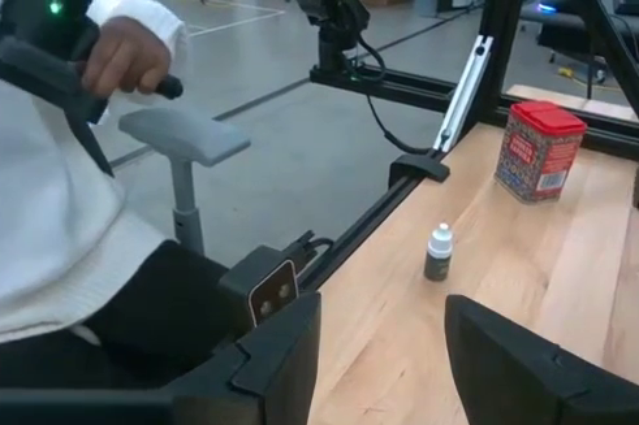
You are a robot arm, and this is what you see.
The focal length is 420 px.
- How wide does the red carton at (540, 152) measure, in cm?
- 7.3 cm.
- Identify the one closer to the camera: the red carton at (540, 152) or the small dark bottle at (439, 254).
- The small dark bottle.
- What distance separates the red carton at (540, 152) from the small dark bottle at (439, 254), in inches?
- 6.2 in.
